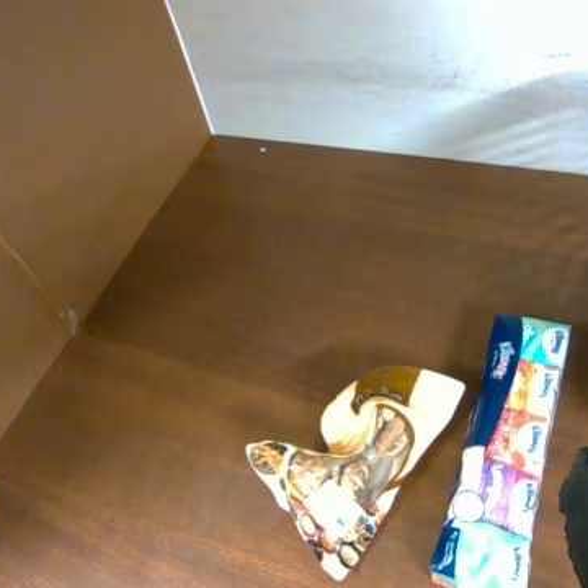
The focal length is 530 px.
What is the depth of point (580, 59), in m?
0.606
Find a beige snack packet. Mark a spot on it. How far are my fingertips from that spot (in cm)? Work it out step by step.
Where the fingertips would meet: at (293, 483), depth: about 9.5 cm
Beige snack packet: at (386, 417), depth: about 52.1 cm
Ahead = object depth - fingertip depth = 52.1 - 9.5 = 42.6 cm
Right of the fingertips: about 8.7 cm
Down from the fingertips: about 8.6 cm
Distance = sqrt(ahead^2 + right^2 + down^2) = sqrt(42.6^2 + 8.7^2 + 8.6^2) = 44.3 cm
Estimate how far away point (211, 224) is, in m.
0.794
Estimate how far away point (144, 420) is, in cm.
61.8
